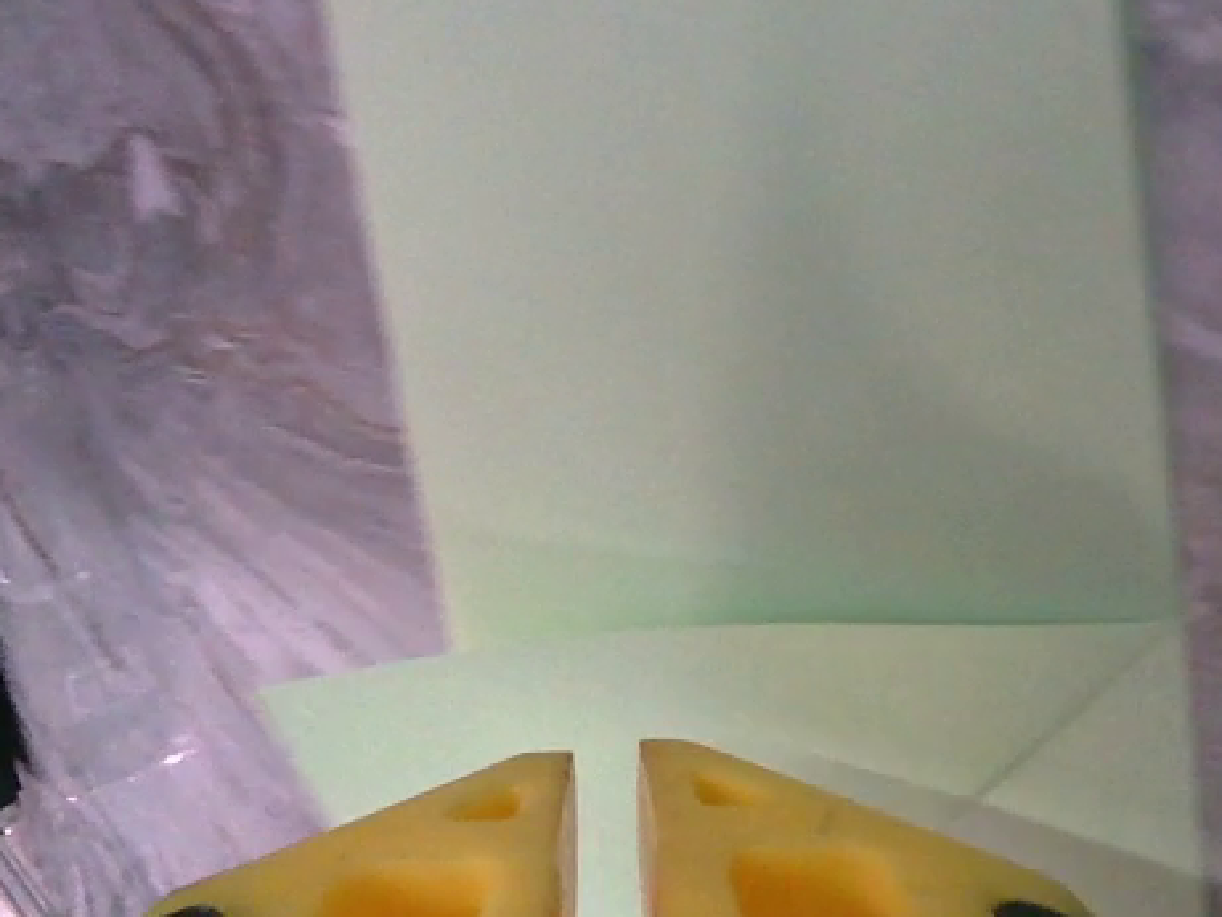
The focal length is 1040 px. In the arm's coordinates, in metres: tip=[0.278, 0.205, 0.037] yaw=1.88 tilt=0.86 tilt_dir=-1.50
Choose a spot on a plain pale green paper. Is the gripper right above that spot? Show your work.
Plain pale green paper: at (732, 64)
Where the gripper would land: (781, 696)
Error right in the image ~ -0.006 m
Error up in the image ~ 0.064 m
Image right, in the arm's axes = (cos(yaw), sin(yaw)) = (cos(1.88), sin(1.88)) = (-0.304, 0.953)
Image up, in the arm's axes = (-sin(yaw), cos(yaw)) = (-0.953, -0.304)
Move = error right * image right + error up * image up = -0.006 * (-0.304, 0.953) + 0.064 * (-0.953, -0.304) = (-0.059, -0.025) m
New position = tip + move = (0.278, 0.205) + (-0.059, -0.025) = (0.219, 0.180) m
Distance to move = sqrt((-0.059)**2 + (-0.025)**2) = 0.064 m
Lined up (within 0.02 m)? 0.064 >= 0.02, so no
